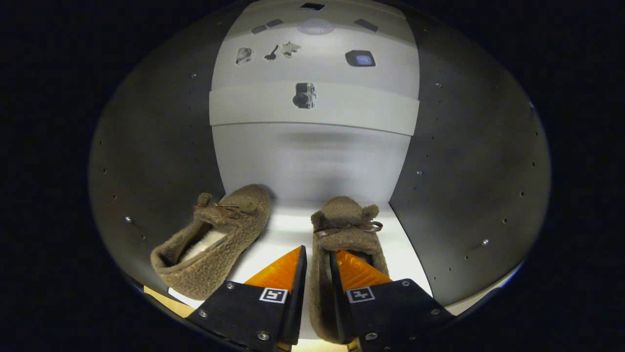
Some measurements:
[request] What's the camera's distance to the surface at (421,94)? [cm] A rough figure will do. Tell me briefly.
[reply] Somewhere near 17 cm.
[request] Camera-to-surface at (410,96) range? [cm] A rough figure will do. Tell me briefly.
[reply] 18 cm.
[request] What distance separates the surface at (410,96) from the surface at (277,270)? [cm] A rough figure will do. Tell me briefly.
[reply] Just about 30 cm.
[request] From this vantage point, how far off is the surface at (247,233)? [cm] A rough figure will do. Tell me briefly.
[reply] I'd estimate 16 cm.
